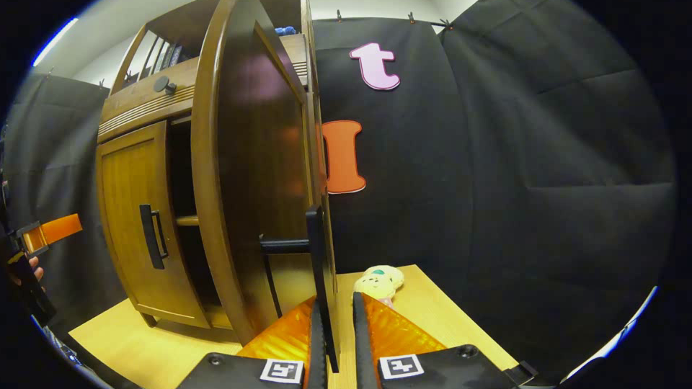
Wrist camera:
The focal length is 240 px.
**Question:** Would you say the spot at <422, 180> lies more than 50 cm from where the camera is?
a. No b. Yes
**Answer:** b

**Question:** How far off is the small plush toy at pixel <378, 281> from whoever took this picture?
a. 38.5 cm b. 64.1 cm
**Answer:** b

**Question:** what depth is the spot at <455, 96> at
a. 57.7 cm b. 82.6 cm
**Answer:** b

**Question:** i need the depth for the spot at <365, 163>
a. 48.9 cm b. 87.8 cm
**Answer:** b

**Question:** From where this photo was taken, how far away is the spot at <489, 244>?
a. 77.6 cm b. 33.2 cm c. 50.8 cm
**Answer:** a

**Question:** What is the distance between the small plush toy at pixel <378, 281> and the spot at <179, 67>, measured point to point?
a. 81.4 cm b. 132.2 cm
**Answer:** a

